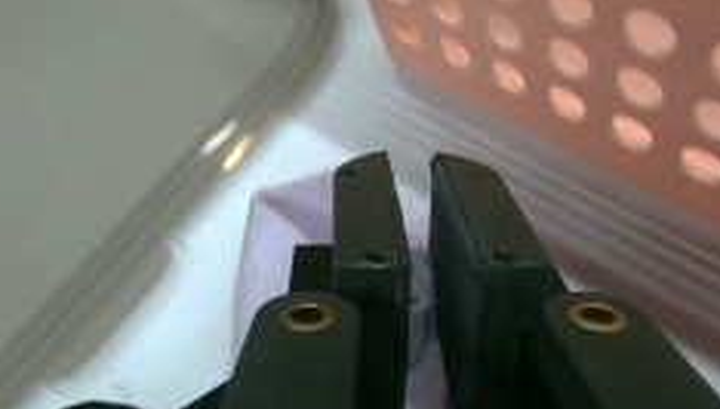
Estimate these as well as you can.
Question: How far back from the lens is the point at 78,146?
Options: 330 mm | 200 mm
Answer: 200 mm

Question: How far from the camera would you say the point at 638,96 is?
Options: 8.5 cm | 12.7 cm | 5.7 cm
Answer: 12.7 cm

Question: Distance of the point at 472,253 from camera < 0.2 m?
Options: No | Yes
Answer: Yes

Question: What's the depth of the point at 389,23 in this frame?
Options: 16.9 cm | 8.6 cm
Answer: 16.9 cm

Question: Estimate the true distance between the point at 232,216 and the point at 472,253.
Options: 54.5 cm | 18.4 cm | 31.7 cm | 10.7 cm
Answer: 10.7 cm

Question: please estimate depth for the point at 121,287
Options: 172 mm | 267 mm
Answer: 172 mm

